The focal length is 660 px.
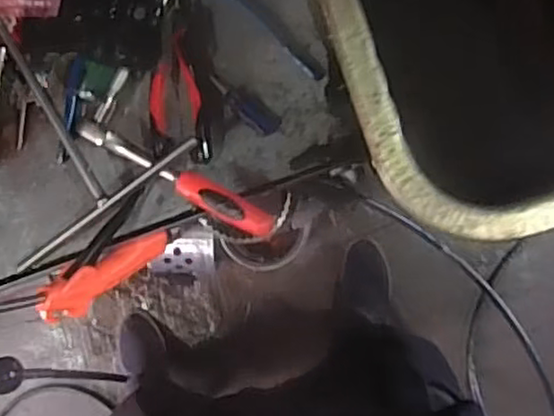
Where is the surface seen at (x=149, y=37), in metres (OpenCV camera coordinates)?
(-0.112, -0.150, 0.556)

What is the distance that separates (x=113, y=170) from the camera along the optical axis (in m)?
0.598

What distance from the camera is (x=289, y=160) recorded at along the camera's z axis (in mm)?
566

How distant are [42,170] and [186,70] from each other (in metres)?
0.163

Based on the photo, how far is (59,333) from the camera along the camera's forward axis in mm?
1413

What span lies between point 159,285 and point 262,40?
2.955 feet

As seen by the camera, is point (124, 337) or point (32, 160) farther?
point (124, 337)

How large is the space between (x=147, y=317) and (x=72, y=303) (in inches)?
34.60

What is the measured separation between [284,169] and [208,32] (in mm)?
144

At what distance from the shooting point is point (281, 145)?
22.41 inches

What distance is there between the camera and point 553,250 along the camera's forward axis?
4.381 feet

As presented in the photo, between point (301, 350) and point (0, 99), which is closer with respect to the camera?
point (0, 99)

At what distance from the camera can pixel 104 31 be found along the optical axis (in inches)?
22.12

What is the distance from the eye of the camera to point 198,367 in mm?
1402

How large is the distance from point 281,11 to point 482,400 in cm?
97.2

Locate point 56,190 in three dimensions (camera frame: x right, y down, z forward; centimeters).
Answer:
(-20.3, -1.7, 59.4)

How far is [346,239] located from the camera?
1.353 meters

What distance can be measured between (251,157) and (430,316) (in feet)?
2.824

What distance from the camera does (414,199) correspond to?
41.2cm

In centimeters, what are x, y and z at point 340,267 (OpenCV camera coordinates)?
(12.2, 11.2, 135.9)
